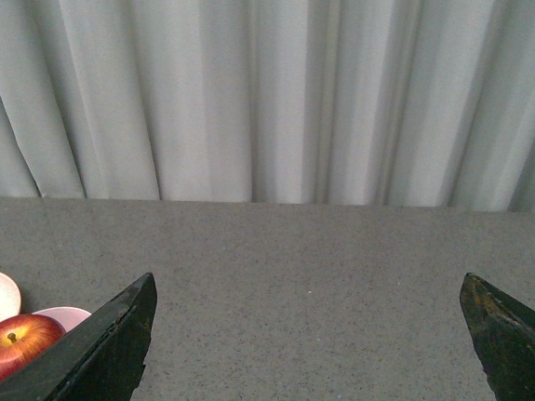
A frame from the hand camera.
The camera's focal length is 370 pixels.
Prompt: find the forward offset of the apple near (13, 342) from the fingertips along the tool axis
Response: 14.3 cm

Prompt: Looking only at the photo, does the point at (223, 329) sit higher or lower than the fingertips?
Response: lower

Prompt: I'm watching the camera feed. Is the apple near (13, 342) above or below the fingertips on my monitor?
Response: below

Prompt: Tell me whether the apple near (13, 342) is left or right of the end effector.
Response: left

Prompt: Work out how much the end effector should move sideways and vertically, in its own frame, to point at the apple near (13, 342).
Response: left: 23.9 cm, then down: 20.6 cm

